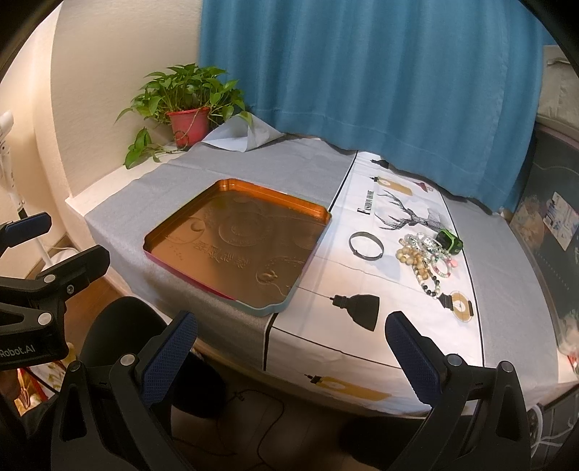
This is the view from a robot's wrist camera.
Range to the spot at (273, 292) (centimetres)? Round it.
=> about 28 cm
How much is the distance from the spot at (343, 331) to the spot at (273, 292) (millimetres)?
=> about 102 mm
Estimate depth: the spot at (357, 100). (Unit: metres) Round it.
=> about 0.57 m
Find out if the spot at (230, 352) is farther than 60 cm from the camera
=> no
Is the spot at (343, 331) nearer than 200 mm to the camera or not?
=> no
